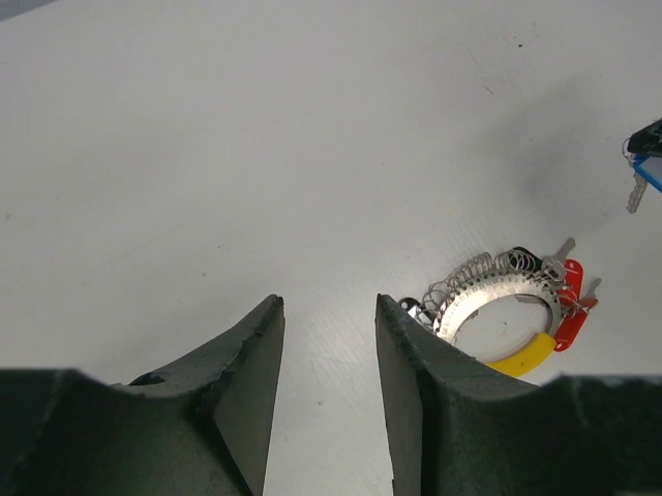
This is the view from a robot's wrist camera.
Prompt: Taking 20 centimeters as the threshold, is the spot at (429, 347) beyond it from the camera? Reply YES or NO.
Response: NO

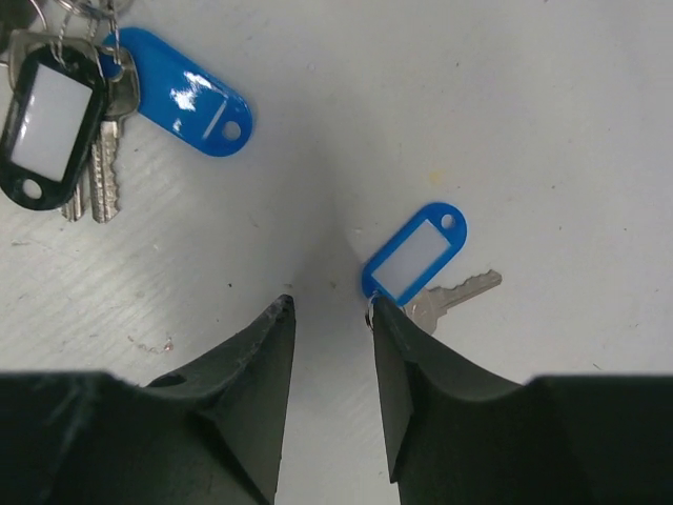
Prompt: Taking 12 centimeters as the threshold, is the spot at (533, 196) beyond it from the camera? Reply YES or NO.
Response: YES

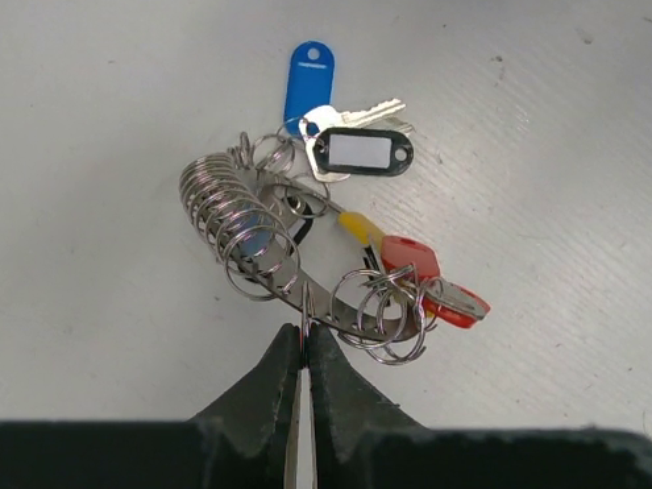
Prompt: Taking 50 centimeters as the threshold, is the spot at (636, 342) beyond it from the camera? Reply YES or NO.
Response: NO

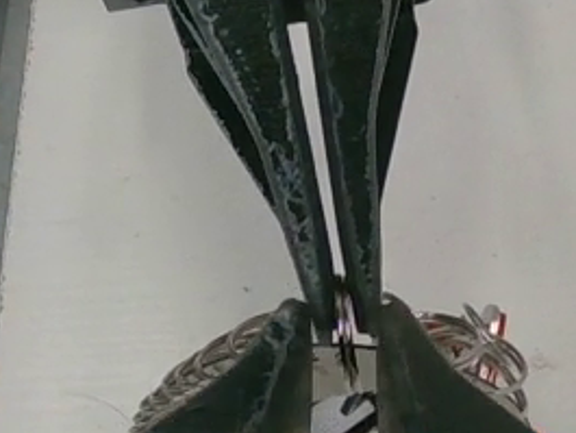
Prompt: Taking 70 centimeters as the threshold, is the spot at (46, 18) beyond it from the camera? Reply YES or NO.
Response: NO

